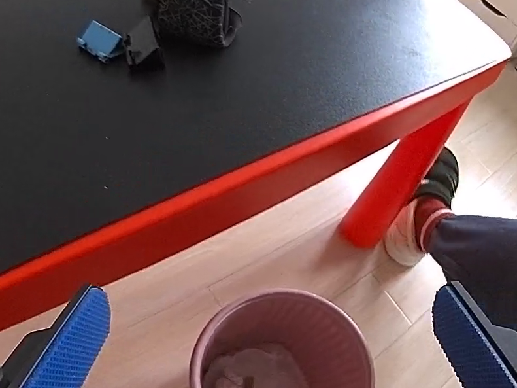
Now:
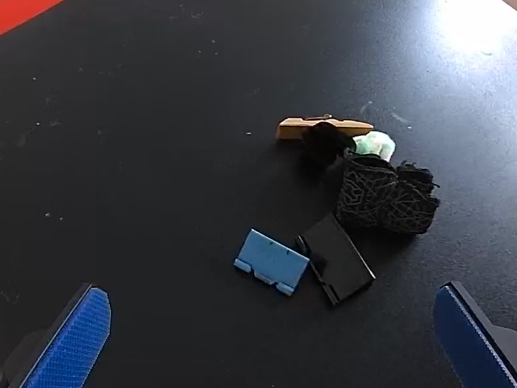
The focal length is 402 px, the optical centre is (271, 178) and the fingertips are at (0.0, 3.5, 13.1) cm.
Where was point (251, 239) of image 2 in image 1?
[91, 26]
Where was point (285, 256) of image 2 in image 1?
[107, 35]
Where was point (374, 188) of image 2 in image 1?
out of view
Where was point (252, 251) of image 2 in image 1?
[90, 33]
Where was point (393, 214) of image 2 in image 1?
[192, 21]
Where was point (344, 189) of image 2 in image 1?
[159, 1]
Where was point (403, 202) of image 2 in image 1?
[199, 11]
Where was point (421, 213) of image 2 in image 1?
[210, 18]
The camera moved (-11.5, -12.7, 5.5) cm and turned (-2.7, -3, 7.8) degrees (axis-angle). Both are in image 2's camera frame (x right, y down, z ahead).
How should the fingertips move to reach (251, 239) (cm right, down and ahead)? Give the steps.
In image 1: (91, 26)
Lens distortion: too large to triangulate
Depth ≈ 18.9 cm
Right of the camera = (x - centre x) * depth / focal length = (251 - 271) * 18.9 / 402 = -0.9 cm
Down from the camera = (y - centre y) * depth / focal length = (239 - 178) * 18.9 / 402 = 2.9 cm
From the fingertips = (right, down, depth) - fingertips = (-0.9, 2.9, 18.9) - (0.0, 3.5, 13.1) = (-0.9, -0.6, 5.8) cm
Between the fingers? no
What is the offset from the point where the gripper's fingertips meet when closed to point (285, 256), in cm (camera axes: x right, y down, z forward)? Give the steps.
In image 1: (107, 35)
Lens distortion: too large to triangulate
Depth ≈ 18.5 cm
Right of the camera = (x - centre x) * depth / focal length = (285 - 271) * 18.5 / 402 = 0.6 cm
Down from the camera = (y - centre y) * depth / focal length = (256 - 178) * 18.5 / 402 = 3.6 cm
From the fingertips = (right, down, depth) - fingertips = (0.6, 3.6, 18.5) - (0.0, 3.5, 13.1) = (0.6, 0.1, 5.4) cm
Between the fingers? no
